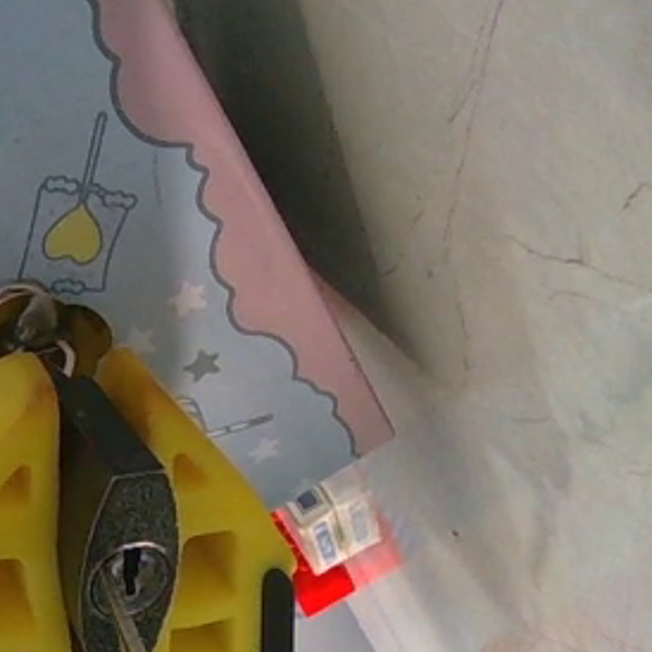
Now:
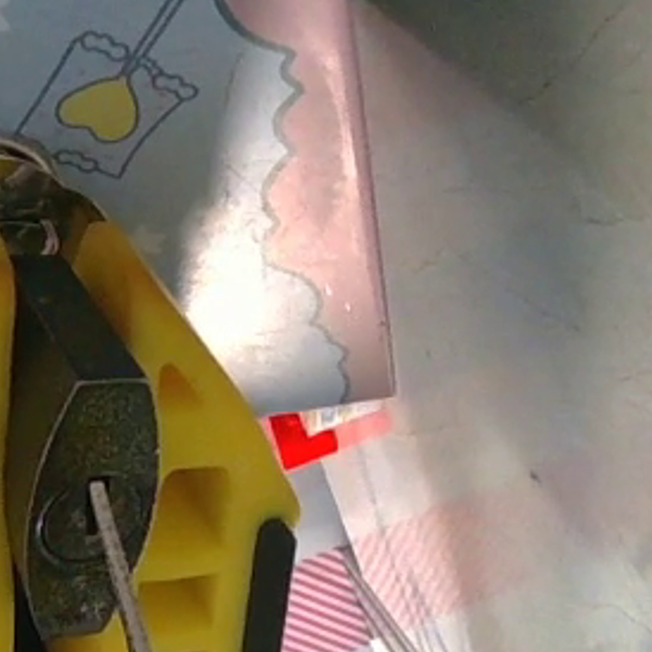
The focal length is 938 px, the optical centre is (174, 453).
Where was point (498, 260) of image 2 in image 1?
[365, 339]
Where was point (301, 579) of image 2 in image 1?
out of view
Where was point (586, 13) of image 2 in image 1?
[324, 110]
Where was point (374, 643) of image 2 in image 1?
out of view
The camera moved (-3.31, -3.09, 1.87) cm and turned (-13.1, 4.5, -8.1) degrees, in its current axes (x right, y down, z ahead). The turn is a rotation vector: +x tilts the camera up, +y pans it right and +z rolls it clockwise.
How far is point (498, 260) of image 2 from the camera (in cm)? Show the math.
Same point in image 1: (365, 339)
Lens distortion: small
With the camera's turn undone = (365, 339) rotated by (13.1, -4.5, 8.1) degrees = (327, 140)
Parallax in x = 327 - 498 = -171 px
Pixels from centre = 327 - 174 = 153 px
Depth = (focal length * move right - pixels from centre * move ahead) / parallax = (938 * (-3.31) - 153 * 1.87) / (-171) = (-3104.78 - 286.11) / (-171) = -3390.89 / (-171) = 19.8 cm
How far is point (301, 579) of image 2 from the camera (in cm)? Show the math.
Same point in image 1: out of view, so can't triangulate
Estimated depth ≈ 71.7 cm
